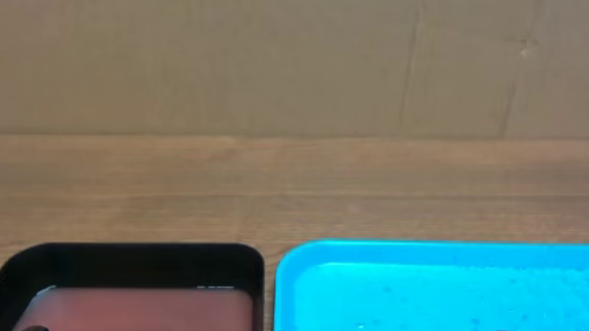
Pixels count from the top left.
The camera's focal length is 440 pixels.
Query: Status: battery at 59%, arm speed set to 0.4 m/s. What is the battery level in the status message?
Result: 59%
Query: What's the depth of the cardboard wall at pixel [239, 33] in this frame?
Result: roughly 57.3 cm
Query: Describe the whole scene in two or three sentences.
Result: A wooden surface runs across the picture, with a brown cardboard-like panel behind it. At the front are two shallow containers with rounded corners: a black-rimmed one with a pinkish interior on the left and a bright blue one on the right. Both are cut off by the bottom of the photo.
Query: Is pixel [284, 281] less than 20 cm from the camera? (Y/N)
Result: N
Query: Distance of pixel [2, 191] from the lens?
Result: roughly 46.8 cm
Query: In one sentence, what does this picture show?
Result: It shows a black-rimmed container and a bright blue tray side by side on a wooden surface in front of a brown panel.
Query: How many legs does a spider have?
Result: A spider has eight legs.
